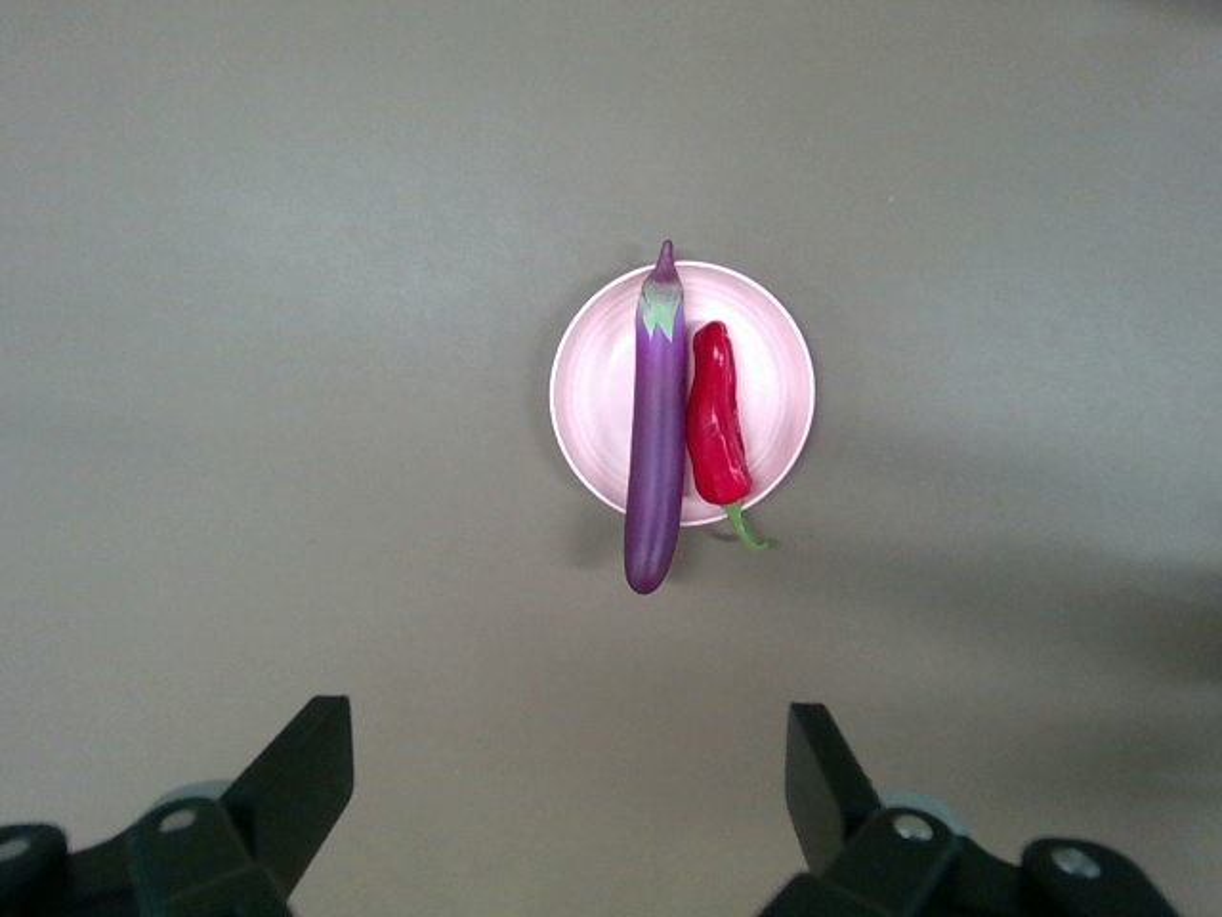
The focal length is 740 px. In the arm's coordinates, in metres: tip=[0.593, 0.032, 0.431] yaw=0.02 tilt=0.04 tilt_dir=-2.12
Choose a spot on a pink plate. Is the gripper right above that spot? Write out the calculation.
Pink plate: at (774, 375)
Where the gripper would land: (615, 482)
Error right in the picture ≈ 0.124 m
Error up in the picture ≈ 0.081 m
Picture right, in the arm's axes = (cos(yaw), sin(yaw)) = (cos(0.02), sin(0.02)) = (1.000, 0.020)
Picture up, in the arm's axes = (-sin(yaw), cos(yaw)) = (-0.020, 1.000)
Move = error right × picture right + error up × picture up = 0.124 × (1.000, 0.020) + 0.081 × (-0.020, 1.000) = (0.122, 0.083) m
New position = tip + move = (0.593, 0.032) + (0.122, 0.083) = (0.715, 0.115) m
Length of the move = √(0.122² + 0.083²) = 0.148 m
Lined up (within 0.02 m)? 0.148 ≥ 0.02, so no
